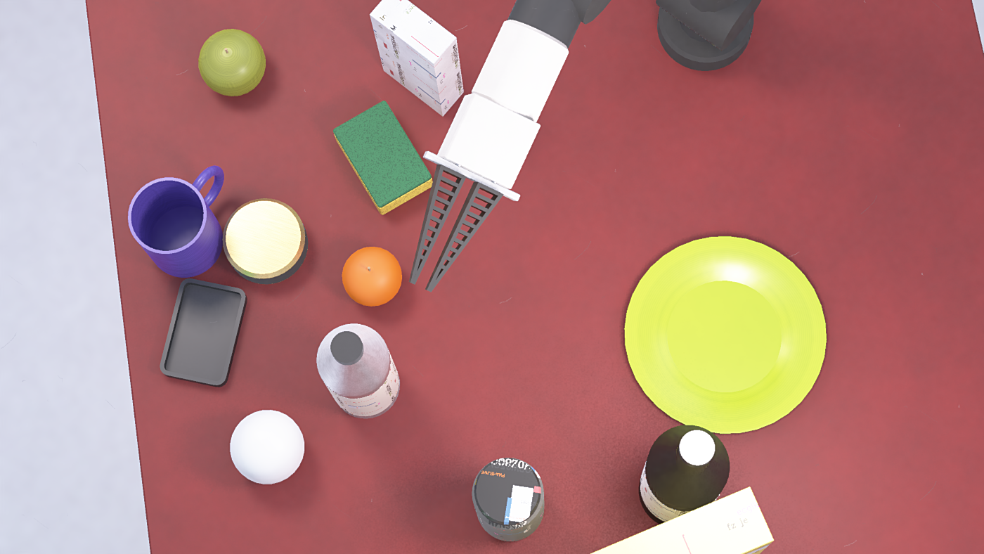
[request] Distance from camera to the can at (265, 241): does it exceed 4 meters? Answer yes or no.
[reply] no
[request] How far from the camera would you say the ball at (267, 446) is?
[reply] ~1.99 meters
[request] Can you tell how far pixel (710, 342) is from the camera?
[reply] ~2.07 meters
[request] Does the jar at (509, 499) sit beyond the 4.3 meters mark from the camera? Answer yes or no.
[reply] no
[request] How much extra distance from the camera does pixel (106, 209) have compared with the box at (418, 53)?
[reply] ~1.13 meters
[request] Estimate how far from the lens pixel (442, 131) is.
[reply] ~2.13 meters
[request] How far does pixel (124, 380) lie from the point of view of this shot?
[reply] ~3.05 meters
